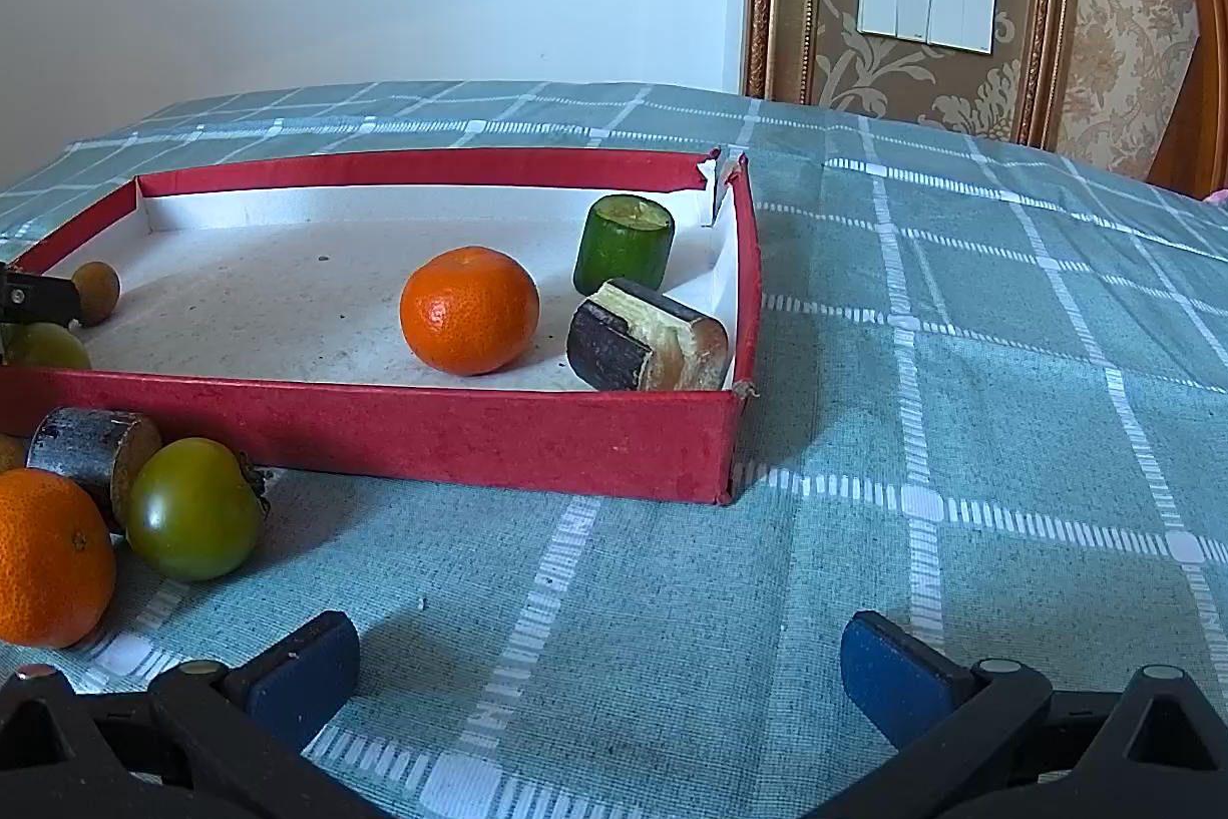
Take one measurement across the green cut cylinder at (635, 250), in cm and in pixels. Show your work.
Real size ≈ 3.2 cm
Edge pixels: (582, 238), (668, 258)
Apparent size = √((668 − 582)² + (258 − 238)²) = 88 px
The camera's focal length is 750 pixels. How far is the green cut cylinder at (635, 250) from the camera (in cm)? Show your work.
Depth = focal length × real size / apparent size = 750 × 3.2 / 88 = 27.3 cm
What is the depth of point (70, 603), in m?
0.135
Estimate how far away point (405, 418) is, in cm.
17.9
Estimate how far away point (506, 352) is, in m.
0.228
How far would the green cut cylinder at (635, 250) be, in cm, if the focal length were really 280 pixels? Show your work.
Depth = focal length × real size / apparent size = 280 × 3.2 / 88 = 10.2 cm
